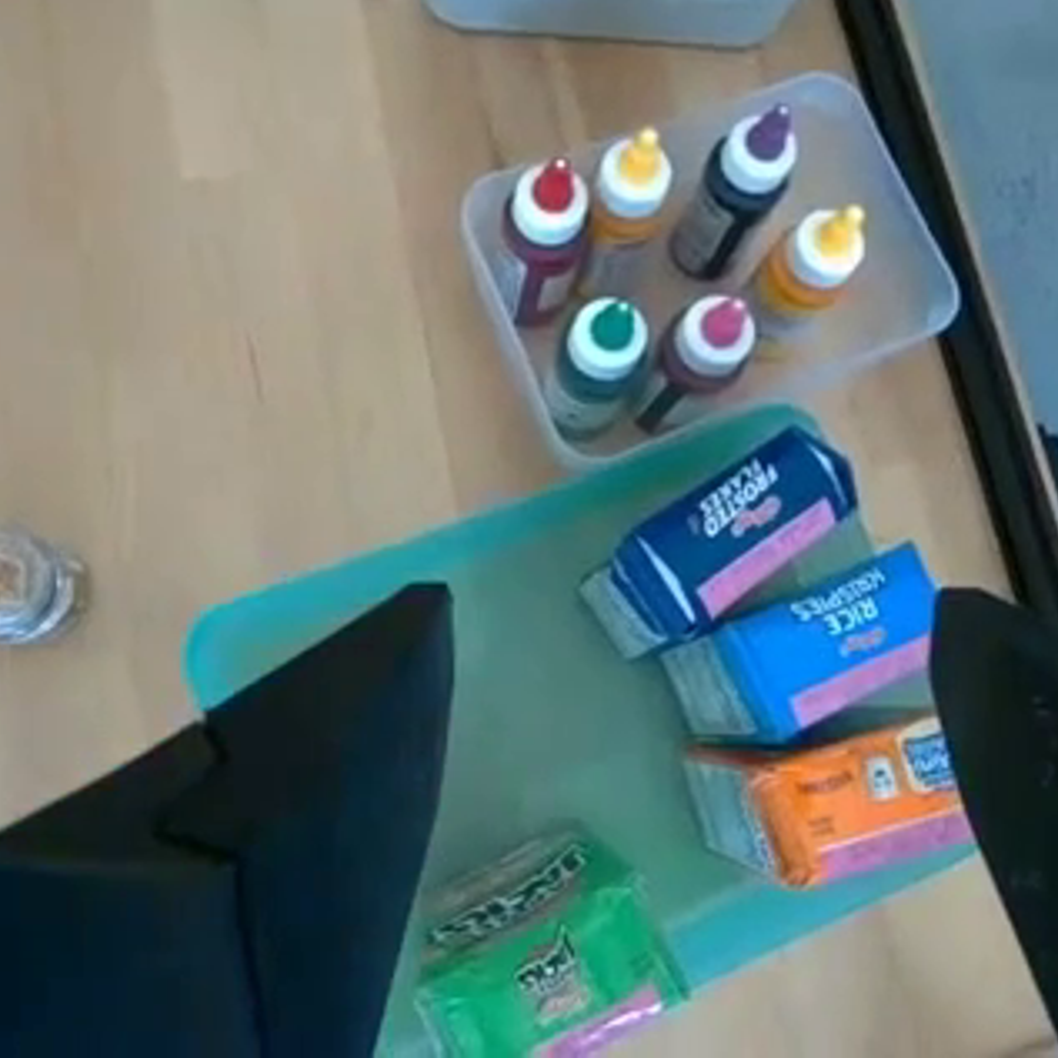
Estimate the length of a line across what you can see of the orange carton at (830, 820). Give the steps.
Physical size ≈ 4.1 cm
Endpoints: (818, 745), (841, 880)
Apparent size = √((841 − 818)² + (880 − 745)²) = 137 px
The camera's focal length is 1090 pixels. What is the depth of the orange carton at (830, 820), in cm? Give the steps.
Depth = focal length × physical size / apparent size = 1090 × 4.1 / 137 = 32.6 cm
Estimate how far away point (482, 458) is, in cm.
47.3
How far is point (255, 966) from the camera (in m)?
0.06
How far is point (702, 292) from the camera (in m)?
0.51
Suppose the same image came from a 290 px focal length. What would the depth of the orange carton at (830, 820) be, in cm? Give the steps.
Depth = focal length × physical size / apparent size = 290 × 4.1 / 137 = 8.7 cm
